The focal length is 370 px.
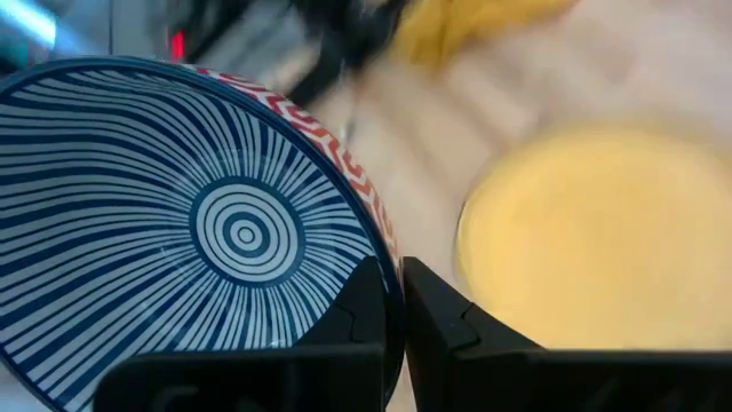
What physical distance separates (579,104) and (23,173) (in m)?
0.525

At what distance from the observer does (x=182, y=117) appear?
4.72 inches

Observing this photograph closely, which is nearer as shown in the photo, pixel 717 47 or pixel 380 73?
pixel 717 47

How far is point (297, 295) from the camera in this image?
142mm

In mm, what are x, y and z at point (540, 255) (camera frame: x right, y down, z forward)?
(196, 54, 407)

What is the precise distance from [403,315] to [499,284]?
0.358 meters

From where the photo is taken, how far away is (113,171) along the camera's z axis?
132mm

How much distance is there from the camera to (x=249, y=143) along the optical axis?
123mm

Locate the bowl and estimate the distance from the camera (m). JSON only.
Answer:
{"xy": [293, 292], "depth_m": 0.142}

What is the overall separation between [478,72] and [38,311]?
0.564 m

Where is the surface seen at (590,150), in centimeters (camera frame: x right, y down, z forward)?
(26.5, -6.6, 42.6)

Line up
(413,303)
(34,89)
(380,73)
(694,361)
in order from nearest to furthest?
(694,361), (413,303), (34,89), (380,73)

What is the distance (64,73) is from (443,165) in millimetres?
459

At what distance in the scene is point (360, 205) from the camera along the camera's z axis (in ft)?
0.305

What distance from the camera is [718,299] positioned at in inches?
12.56

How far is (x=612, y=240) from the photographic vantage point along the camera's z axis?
37.8 centimetres

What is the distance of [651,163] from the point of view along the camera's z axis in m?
0.392

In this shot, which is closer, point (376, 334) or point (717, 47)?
point (376, 334)
